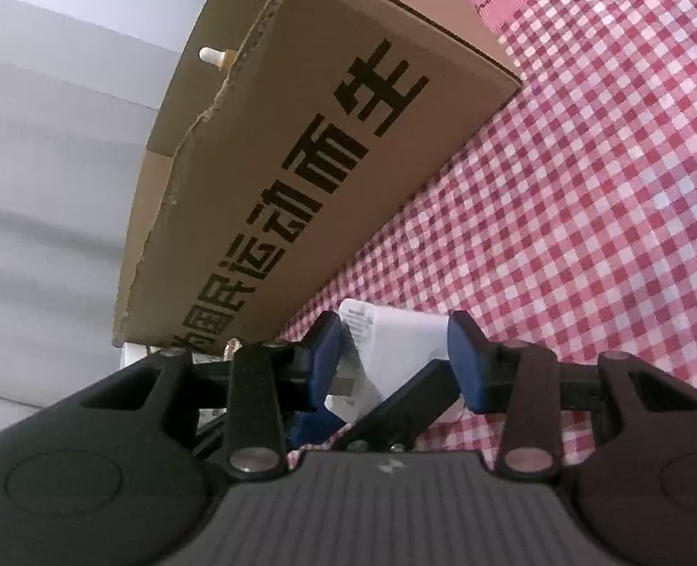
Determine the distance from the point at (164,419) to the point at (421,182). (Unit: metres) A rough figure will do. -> About 0.17 m.
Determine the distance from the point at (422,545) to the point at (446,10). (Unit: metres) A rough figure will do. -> About 0.19 m.
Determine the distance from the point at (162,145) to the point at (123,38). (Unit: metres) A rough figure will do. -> About 1.15 m.
